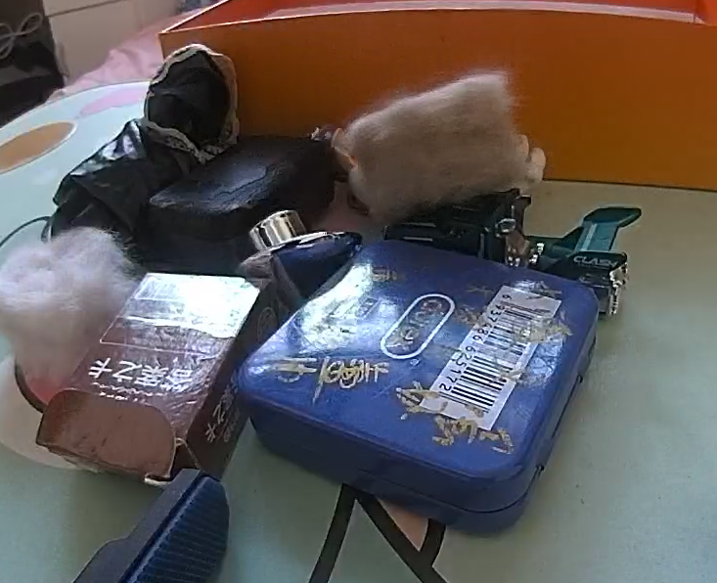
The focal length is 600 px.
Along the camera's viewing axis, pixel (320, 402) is 0.113 meters out.
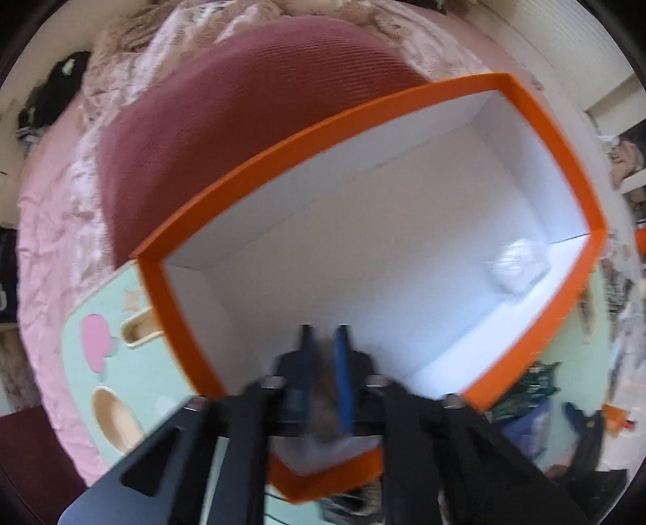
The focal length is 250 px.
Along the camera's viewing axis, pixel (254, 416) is 0.062 meters out.
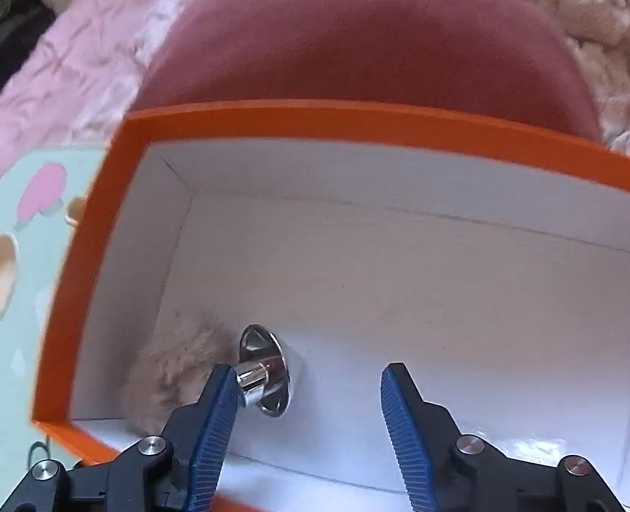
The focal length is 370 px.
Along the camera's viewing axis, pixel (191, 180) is 0.176 meters out.
